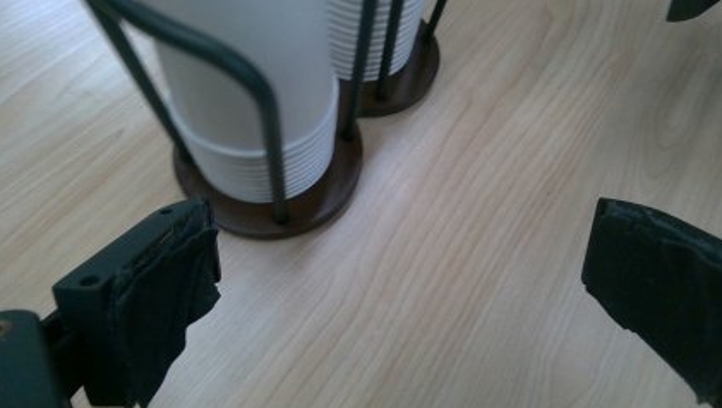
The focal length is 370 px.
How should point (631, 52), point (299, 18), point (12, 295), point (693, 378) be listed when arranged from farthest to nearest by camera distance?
point (631, 52)
point (12, 295)
point (299, 18)
point (693, 378)

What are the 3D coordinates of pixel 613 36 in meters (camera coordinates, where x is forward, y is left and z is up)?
(0.308, -0.210, 0.140)

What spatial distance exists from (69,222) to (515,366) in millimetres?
245

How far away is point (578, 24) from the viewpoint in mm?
309

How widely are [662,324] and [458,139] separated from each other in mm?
188

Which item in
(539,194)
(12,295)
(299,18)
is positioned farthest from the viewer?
(539,194)

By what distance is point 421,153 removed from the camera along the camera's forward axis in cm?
23.7

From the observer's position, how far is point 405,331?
191 mm

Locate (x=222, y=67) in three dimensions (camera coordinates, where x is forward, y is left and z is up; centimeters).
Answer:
(9.1, 3.4, 3.3)

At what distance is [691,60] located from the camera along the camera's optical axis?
0.305 metres

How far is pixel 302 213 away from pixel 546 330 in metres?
0.145

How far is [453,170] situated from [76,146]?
22.4cm

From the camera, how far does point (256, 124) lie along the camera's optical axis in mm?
142

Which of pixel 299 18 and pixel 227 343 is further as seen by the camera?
pixel 227 343

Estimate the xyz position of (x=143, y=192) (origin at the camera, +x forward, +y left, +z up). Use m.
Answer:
(0.206, 0.121, 0.006)

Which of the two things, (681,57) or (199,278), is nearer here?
(199,278)

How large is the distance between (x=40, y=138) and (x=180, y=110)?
12.8 centimetres

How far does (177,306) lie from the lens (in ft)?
0.238

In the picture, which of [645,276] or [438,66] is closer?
[645,276]

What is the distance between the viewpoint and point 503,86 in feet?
0.886

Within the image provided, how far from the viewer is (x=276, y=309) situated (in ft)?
0.618

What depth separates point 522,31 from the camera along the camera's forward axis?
0.978 feet

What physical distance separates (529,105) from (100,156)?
0.279 m
